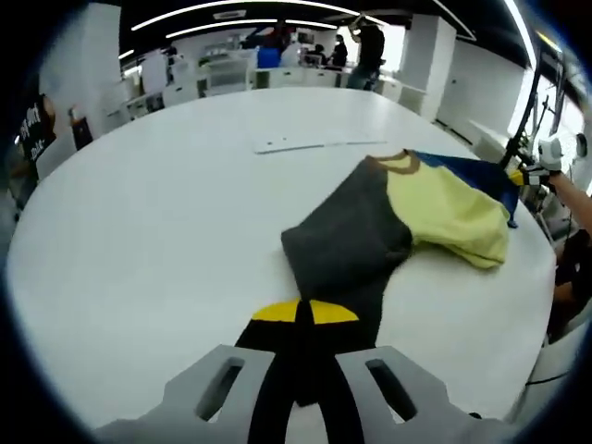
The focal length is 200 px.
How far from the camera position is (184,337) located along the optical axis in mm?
126

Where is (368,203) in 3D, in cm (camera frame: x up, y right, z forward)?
(1.9, 8.1, 23.8)

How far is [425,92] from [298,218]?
13.481ft

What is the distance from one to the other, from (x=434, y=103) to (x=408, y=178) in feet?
14.48

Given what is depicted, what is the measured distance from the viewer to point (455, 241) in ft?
0.60

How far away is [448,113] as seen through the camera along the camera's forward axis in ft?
10.36

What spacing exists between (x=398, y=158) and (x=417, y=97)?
12.908 feet

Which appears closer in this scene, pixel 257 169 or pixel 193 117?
pixel 257 169

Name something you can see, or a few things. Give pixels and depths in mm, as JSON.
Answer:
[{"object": "brown collar", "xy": [396, 164], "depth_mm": 325}, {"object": "template", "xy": [319, 143], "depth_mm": 354}, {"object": "white desk", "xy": [148, 230], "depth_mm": 195}, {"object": "garment", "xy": [408, 217], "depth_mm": 225}]

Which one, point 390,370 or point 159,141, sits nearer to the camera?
point 390,370

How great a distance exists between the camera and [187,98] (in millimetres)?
1433

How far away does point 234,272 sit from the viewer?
0.17 meters

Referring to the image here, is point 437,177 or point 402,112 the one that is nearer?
point 437,177

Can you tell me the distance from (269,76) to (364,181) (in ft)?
6.79

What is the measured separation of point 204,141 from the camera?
351 mm

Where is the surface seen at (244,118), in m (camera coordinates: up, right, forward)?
(0.254, -0.150, 0.438)

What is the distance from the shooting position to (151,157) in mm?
314

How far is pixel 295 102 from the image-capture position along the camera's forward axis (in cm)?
56.0
